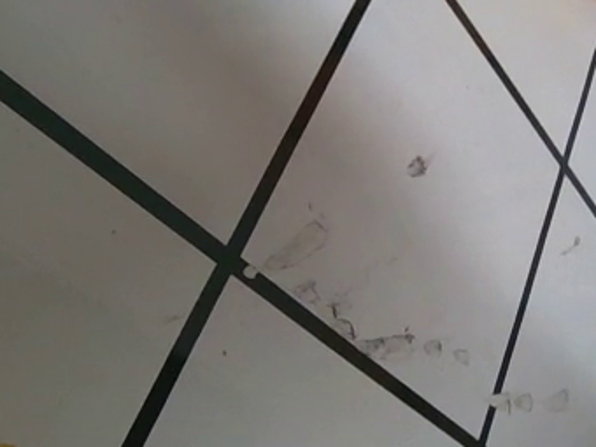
What's the z-distance of the point at x=567, y=9 from the camera? -> About 23.5cm.
What is the distance between the camera and the point at x=116, y=365? -> Around 12.0cm.
The point at x=565, y=255 — depth? -> Estimated at 22.6cm.
Distance, the point at x=234, y=2 to the point at x=460, y=219? -> Roughly 8.6cm.
which one is more distant the point at x=460, y=219 or the point at x=234, y=2 -> The point at x=460, y=219, by depth.
Which is at a greater distance from the camera, the point at x=395, y=65 or the point at x=577, y=321? -> The farther one is the point at x=577, y=321.
